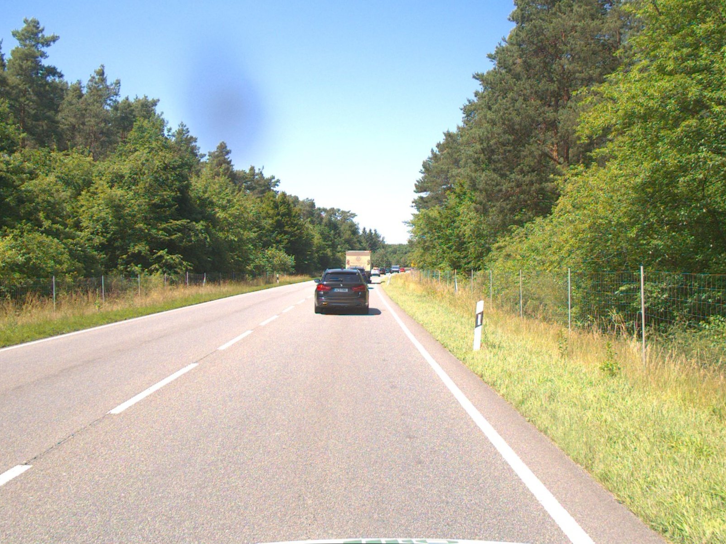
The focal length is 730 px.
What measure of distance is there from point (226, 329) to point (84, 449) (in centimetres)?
1214

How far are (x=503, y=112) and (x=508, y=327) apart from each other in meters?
25.7

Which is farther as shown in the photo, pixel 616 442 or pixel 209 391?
pixel 209 391

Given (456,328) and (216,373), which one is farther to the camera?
(456,328)

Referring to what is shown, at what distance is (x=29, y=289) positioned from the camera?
30.6 meters

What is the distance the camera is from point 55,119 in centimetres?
6066

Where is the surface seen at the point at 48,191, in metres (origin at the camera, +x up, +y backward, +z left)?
(3.85, -36.44, 15.65)

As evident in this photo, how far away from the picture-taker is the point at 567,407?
7.60 metres

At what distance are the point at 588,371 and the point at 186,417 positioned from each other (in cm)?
600

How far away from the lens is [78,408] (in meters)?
7.97

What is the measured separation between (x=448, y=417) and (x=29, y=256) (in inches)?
1035

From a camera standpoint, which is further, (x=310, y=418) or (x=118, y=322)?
(x=118, y=322)

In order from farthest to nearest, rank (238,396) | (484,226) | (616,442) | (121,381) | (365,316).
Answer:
(484,226) > (365,316) > (121,381) > (238,396) > (616,442)

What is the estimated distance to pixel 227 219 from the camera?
65624 millimetres

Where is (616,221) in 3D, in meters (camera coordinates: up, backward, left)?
(1.36, -20.88, -7.22)

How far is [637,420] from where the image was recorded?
7240 mm

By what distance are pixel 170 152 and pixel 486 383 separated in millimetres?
49525

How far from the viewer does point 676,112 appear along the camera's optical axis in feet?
54.0

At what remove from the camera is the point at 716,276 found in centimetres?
1614

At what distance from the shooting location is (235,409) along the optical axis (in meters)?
7.96

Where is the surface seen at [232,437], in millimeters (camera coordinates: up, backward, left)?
(-1425, -6613, 1177)

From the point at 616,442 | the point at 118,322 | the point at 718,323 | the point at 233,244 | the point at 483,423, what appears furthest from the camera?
the point at 233,244

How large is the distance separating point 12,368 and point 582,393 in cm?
821
